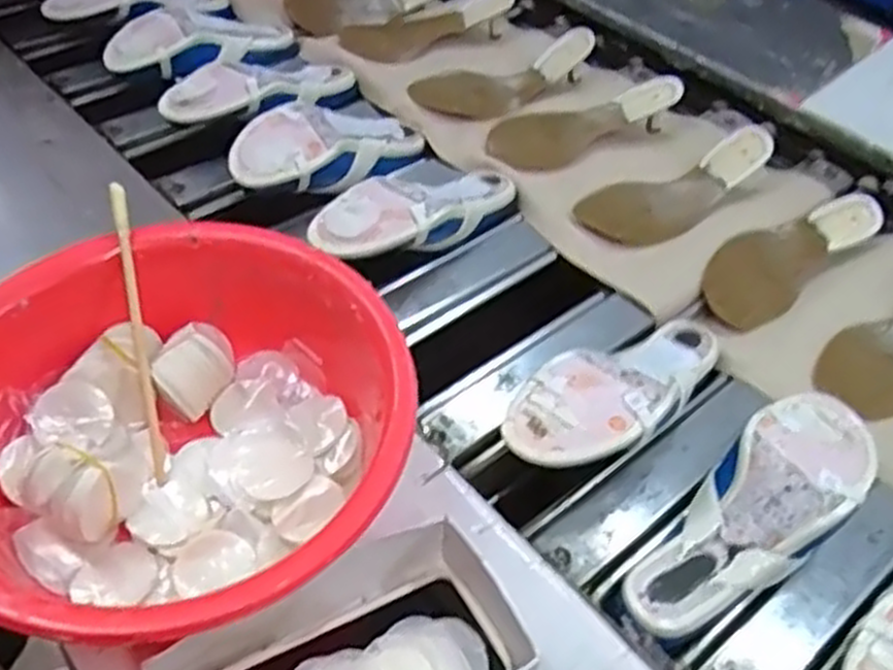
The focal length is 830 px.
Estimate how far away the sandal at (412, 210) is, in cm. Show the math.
Opposite edges: (311, 221), (512, 202)
Physical size ≈ 18.7 cm
Size in pixels = √((512 - 311)² + (221 - 202)²) = 202 px
Distance = focal length × physical size / size in pixels = 830 × 18.7 / 202 = 76.8 cm
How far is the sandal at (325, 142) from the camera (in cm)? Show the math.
Opposite edges: (233, 142), (420, 155)
Physical size ≈ 19.0 cm
Size in pixels = √((420 - 233)² + (155 - 142)²) = 187 px
Distance = focal length × physical size / size in pixels = 830 × 19.0 / 187 = 84.3 cm
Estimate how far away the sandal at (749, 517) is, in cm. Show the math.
Opposite edges: (852, 410), (641, 626)
Physical size ≈ 20.7 cm
Size in pixels = √((852 - 641)² + (626 - 410)²) = 302 px
Distance = focal length × physical size / size in pixels = 830 × 20.7 / 302 = 56.9 cm
